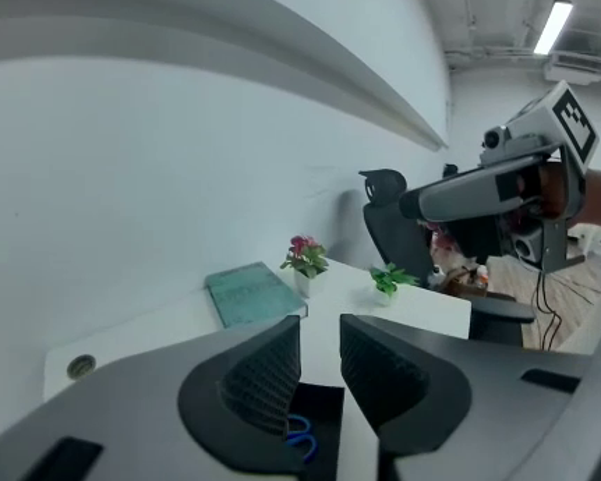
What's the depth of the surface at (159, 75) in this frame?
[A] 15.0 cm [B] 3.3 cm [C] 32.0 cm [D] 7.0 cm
[C]
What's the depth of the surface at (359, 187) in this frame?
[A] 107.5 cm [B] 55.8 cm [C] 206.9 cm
[A]
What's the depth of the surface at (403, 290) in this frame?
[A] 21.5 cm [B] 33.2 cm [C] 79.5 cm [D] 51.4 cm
[D]
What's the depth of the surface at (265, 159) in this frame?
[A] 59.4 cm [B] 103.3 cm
[A]
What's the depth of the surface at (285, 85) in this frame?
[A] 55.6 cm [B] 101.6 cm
[A]
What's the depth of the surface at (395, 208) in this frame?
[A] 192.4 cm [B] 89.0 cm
[B]
